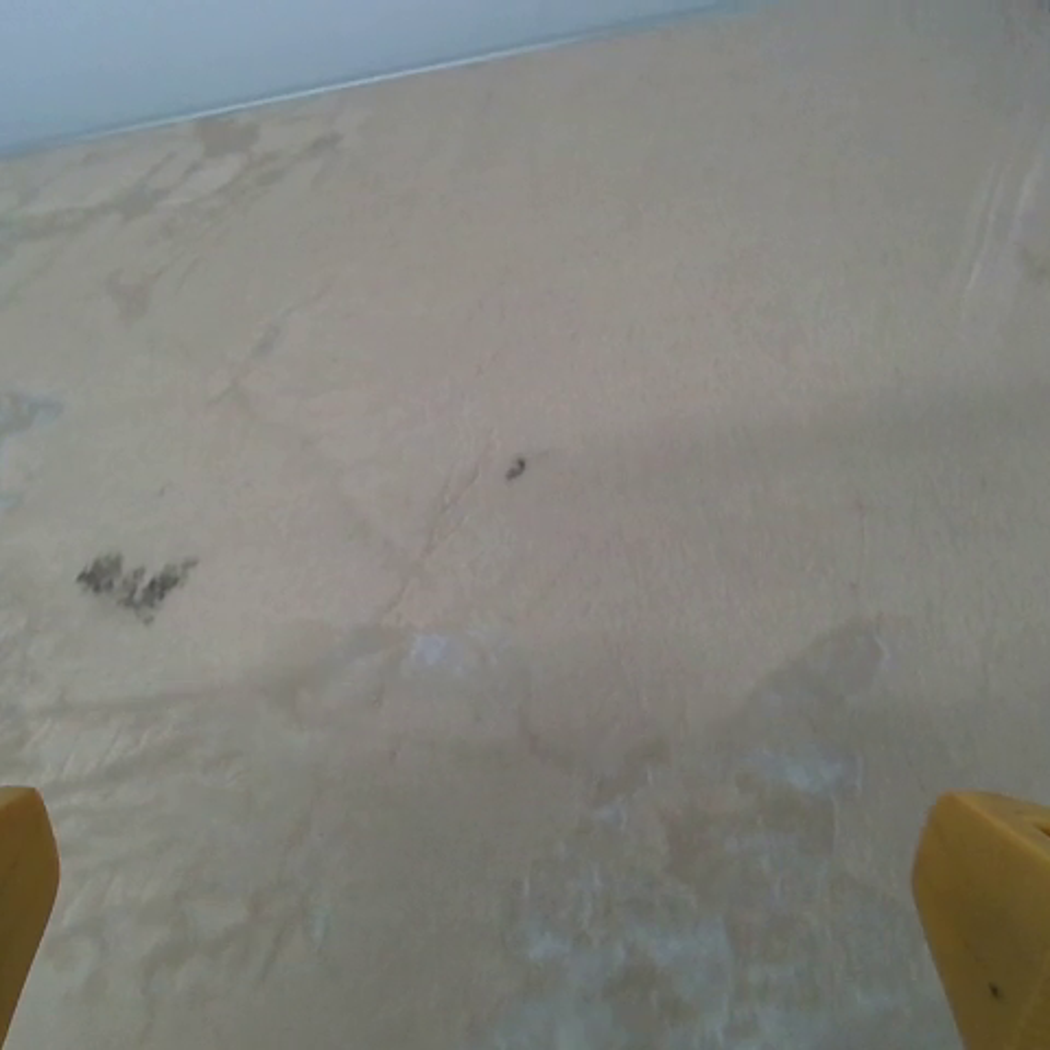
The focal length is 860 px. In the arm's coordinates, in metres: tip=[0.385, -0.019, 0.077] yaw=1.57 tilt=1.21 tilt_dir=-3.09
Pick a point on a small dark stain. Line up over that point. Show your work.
Small dark stain: at (132, 582)
Going straight down, the gripper lands at: (542, 987)
Gap right in the image ≈ -0.098 m
Gap up in the image ≈ 0.094 m
Image right, in the arm's axes = (cos(yaw), sin(yaw)) = (cos(1.57), sin(1.57)) = (0.001, 1.000)
Image up, in the arm's axes = (-sin(yaw), cos(yaw)) = (-1.000, 0.001)
Move = gap right × image right + gap up × image up = -0.098 × (0.001, 1.000) + 0.094 × (-1.000, 0.001) = (-0.094, -0.098) m
Target = tip + move = (0.385, -0.019) + (-0.094, -0.098) = (0.291, -0.117) m
Distance to move = √((-0.094)² + (-0.098)²) = 0.136 m
Lined up before moving (within 0.02 m)? 0.136 ≥ 0.02, so no
